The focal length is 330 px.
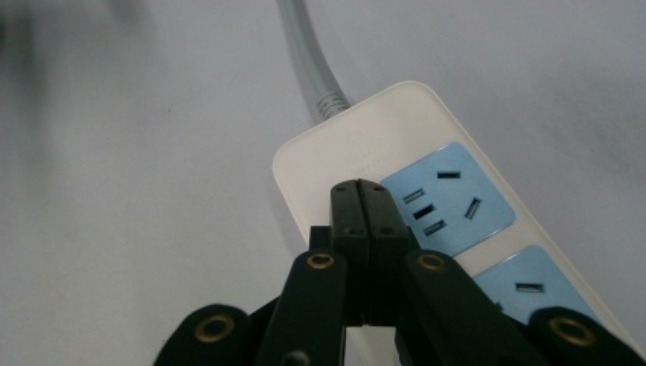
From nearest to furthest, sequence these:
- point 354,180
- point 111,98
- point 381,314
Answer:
1. point 381,314
2. point 354,180
3. point 111,98

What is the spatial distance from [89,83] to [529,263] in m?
0.244

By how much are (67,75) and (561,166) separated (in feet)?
0.905

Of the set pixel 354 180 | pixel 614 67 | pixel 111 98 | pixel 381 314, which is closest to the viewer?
pixel 381 314

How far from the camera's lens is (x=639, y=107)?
14.1cm

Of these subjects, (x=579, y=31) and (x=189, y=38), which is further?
(x=189, y=38)

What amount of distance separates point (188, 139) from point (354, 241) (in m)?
0.132

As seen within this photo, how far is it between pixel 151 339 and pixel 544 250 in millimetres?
154

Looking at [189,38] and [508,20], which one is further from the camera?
[189,38]

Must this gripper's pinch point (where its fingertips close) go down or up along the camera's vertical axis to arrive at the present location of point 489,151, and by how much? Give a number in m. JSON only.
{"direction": "up", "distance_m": 0.020}

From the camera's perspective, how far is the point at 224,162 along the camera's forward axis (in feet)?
0.542

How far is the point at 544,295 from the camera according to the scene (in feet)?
0.319

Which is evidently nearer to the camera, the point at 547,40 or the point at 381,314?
the point at 381,314

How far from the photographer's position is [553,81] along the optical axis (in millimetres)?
151

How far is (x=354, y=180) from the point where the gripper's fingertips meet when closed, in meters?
0.009

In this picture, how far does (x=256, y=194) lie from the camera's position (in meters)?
0.156

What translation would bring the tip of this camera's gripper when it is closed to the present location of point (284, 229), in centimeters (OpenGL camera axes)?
(-2.6, -1.4, -3.6)

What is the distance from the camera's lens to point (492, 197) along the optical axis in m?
0.109

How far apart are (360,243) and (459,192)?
5.5 centimetres

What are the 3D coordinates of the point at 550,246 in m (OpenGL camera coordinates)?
(0.071, -0.020, -0.102)

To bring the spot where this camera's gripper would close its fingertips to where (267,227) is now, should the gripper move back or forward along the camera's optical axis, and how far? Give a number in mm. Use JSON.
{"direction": "forward", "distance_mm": 37}

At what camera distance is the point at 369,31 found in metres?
0.179

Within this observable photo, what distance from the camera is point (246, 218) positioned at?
0.153m

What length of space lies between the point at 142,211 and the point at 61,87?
110 mm

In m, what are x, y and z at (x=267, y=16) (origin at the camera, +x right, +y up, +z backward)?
(-0.033, 0.098, -0.195)

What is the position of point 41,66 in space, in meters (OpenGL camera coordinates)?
(-0.182, 0.075, -0.213)

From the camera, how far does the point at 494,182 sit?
0.111 meters
